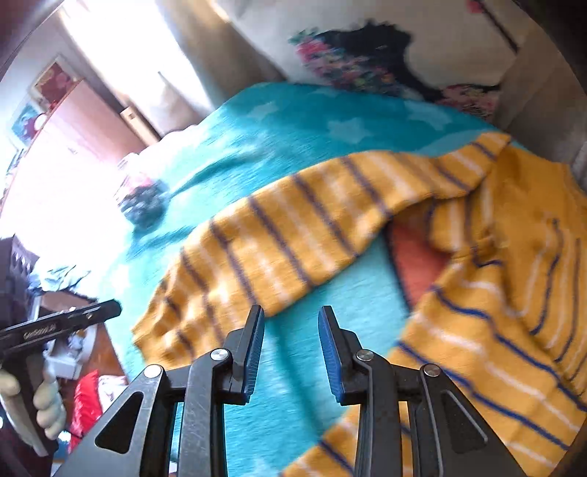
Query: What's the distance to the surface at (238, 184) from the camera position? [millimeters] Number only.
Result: 242
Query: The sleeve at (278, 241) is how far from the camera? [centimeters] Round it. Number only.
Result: 18
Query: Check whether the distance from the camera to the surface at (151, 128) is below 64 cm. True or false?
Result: False
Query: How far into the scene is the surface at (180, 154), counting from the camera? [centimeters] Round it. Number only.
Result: 32
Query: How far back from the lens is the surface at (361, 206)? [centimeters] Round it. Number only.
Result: 17
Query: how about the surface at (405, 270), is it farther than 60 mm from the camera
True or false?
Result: True
